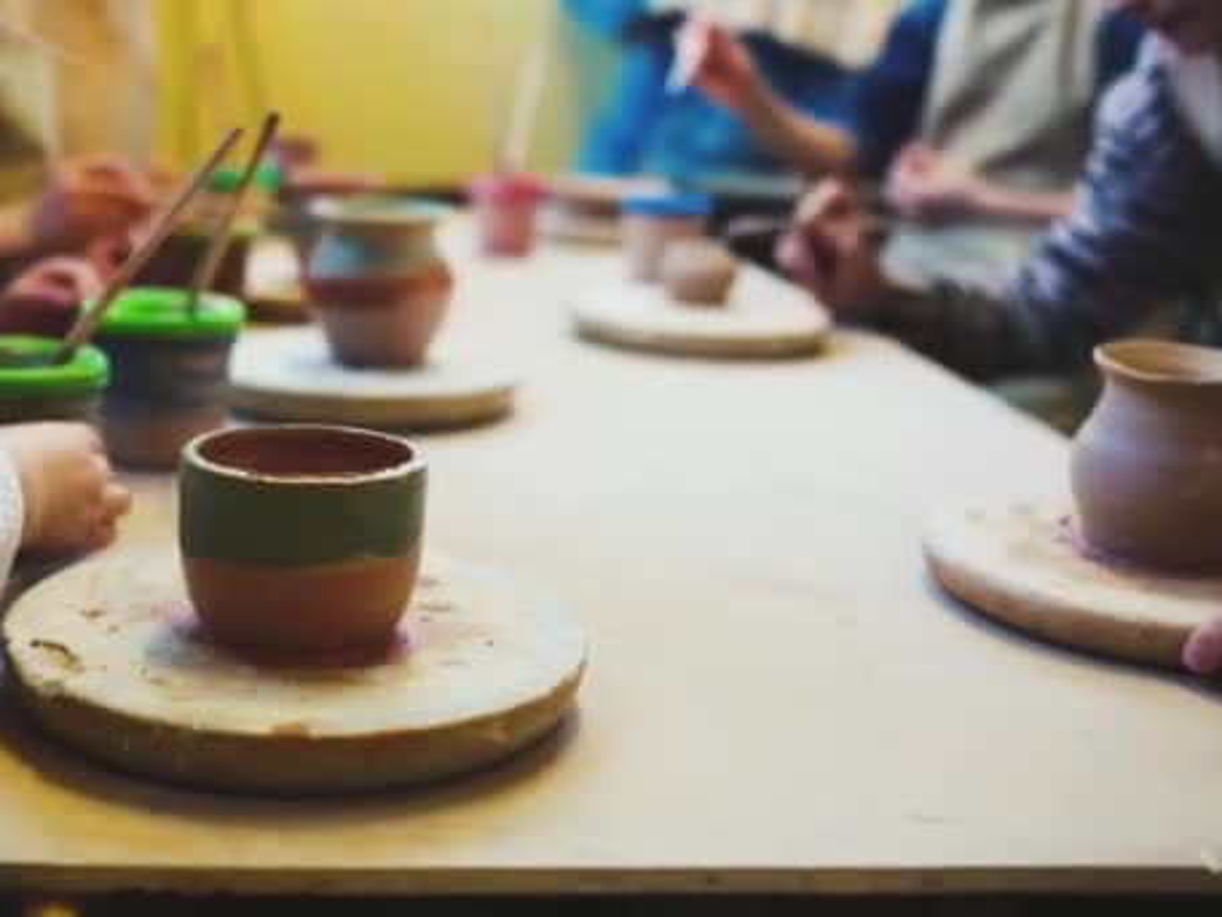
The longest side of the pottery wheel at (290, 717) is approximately 0.22 meters.
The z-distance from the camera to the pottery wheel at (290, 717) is 0.97 meters.
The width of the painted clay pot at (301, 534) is 0.10 meters.
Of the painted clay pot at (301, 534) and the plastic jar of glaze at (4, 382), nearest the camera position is the painted clay pot.
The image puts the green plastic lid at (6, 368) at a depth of 1.24 meters.
